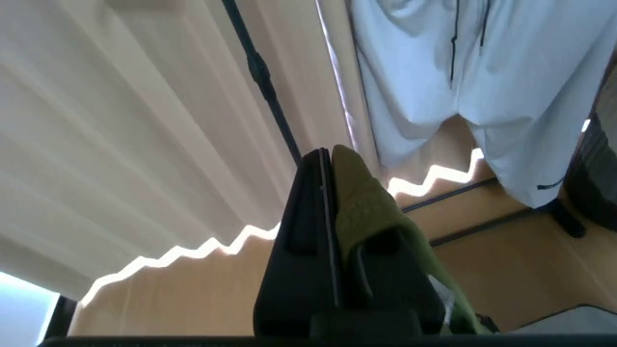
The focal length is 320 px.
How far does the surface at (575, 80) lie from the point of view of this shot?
Around 0.587 m
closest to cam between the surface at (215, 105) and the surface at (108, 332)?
The surface at (215, 105)
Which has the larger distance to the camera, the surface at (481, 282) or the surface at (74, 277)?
The surface at (74, 277)
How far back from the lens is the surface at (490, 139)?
Around 0.780 m
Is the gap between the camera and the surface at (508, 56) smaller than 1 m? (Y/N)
Y
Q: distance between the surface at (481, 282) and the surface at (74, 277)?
Around 1.677 m
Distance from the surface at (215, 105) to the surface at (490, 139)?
Around 0.733 m
